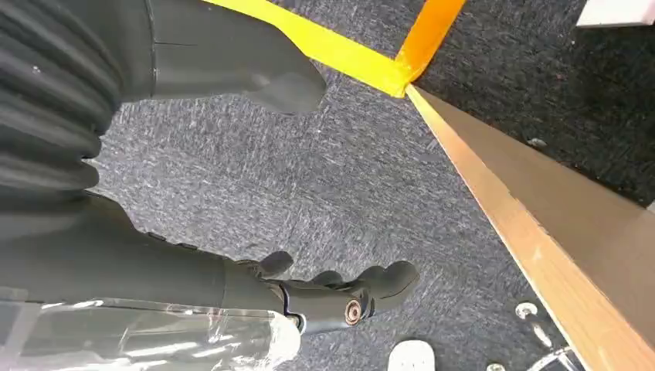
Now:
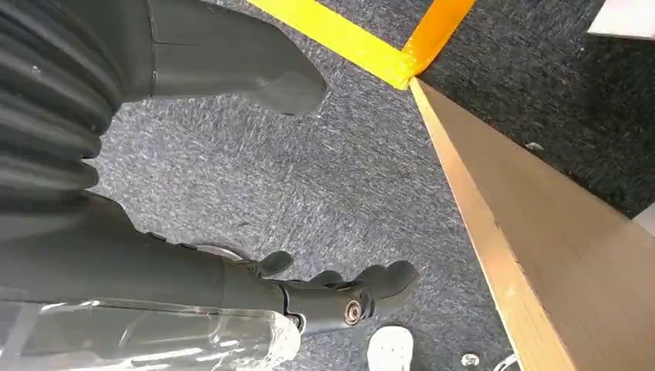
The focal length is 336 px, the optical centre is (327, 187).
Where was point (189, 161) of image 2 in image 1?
[193, 186]
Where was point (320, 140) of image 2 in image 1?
[321, 154]
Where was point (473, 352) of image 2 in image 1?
[498, 361]
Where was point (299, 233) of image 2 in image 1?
[307, 250]
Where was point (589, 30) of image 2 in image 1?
[578, 23]
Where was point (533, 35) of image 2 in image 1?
[523, 33]
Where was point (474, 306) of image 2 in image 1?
[494, 312]
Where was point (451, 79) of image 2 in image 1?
[446, 83]
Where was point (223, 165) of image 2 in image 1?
[227, 188]
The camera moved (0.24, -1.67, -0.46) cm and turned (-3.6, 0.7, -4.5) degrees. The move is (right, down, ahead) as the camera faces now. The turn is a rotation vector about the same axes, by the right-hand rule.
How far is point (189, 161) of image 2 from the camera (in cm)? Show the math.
Same point in image 1: (193, 186)
Lens distortion: small
Without the rotation = (193, 186) rotated by (3.6, -0.7, 4.5) degrees = (189, 154)
Parallax in y = 154 - 161 = -7 px, too small to triangulate
Estimated depth ≈ 83.2 cm
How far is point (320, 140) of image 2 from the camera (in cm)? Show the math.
Same point in image 1: (321, 154)
Lens distortion: small
Without the rotation = (321, 154) rotated by (3.6, -0.7, 4.5) degrees = (320, 132)
Parallax in y = 132 - 140 = -8 px, too small to triangulate
Estimated depth ≈ 74.5 cm
